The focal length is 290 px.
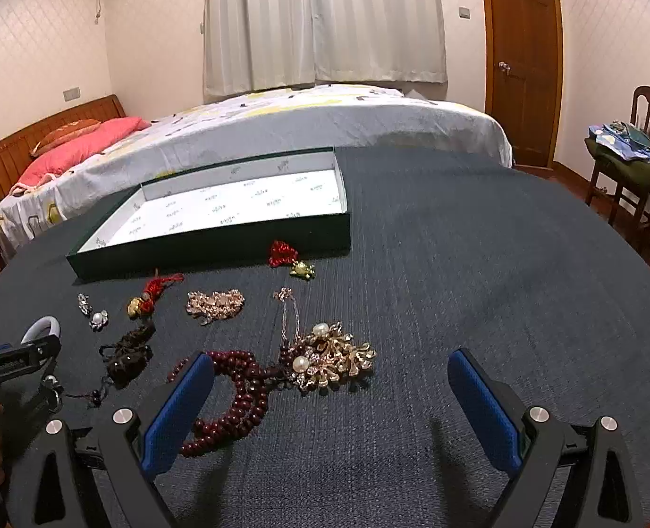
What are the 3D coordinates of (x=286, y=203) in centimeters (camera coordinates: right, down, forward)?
(-4.4, -7.1, 33.0)

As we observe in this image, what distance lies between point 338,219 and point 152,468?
20.5 centimetres

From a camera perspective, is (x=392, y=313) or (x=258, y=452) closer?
(x=258, y=452)

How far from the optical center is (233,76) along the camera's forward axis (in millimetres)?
1605

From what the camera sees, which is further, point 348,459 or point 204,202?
point 204,202

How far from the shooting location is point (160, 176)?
0.619 meters

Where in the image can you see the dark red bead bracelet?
[242,396]

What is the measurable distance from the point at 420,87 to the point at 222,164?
185.7 cm

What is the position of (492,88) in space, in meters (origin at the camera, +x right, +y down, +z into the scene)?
(1.239, -1.335, 1.601)

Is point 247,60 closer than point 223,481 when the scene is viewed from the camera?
No

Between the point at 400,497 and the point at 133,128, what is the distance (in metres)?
1.922

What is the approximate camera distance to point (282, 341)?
0.175 m

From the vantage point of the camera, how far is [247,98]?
1.415 meters

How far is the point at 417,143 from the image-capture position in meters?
0.578

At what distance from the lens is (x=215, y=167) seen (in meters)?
0.398

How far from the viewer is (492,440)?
0.212 ft

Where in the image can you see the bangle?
[40, 326]

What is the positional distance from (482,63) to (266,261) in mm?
2288

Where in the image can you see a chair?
(634, 165)

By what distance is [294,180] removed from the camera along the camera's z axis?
1.259 feet
